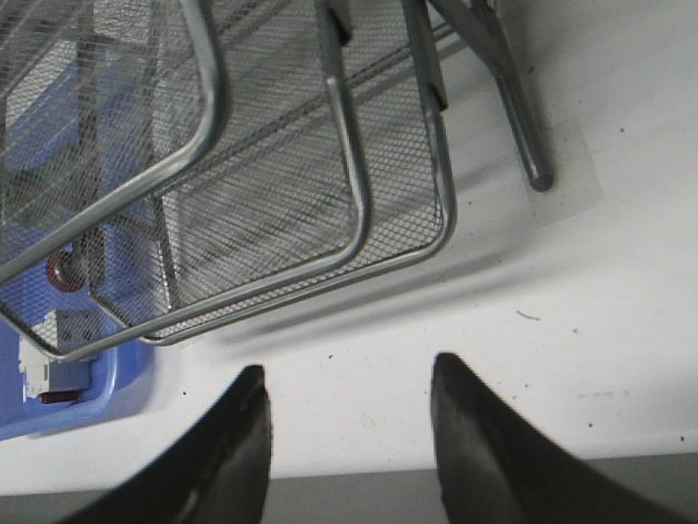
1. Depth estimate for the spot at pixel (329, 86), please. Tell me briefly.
Looks like 0.164 metres.
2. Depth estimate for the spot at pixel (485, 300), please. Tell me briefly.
Looks like 0.262 metres.
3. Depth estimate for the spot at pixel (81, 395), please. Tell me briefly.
Looks like 0.490 metres.
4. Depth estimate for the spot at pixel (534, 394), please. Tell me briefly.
Looks like 0.243 metres.
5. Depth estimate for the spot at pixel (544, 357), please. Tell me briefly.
Looks like 0.242 metres.
